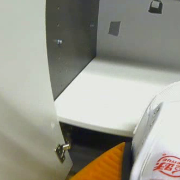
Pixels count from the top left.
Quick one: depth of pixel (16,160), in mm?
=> 205 millimetres
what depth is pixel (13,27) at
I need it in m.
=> 0.158 metres
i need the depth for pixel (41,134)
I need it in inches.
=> 10.3 inches
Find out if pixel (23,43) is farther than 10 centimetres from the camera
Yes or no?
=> Yes
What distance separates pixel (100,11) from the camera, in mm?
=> 417 millimetres
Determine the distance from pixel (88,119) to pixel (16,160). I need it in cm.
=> 13.7 centimetres
